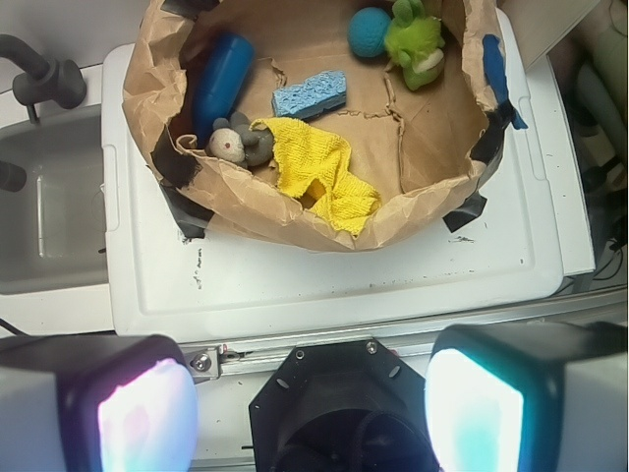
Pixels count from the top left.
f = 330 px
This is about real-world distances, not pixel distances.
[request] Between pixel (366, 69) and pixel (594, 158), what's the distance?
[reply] 95.6 centimeters
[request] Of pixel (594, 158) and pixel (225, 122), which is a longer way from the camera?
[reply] Pixel (594, 158)
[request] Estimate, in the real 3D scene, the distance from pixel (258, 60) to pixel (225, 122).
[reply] 8.6 centimeters
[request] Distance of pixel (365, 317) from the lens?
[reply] 28.0 centimeters
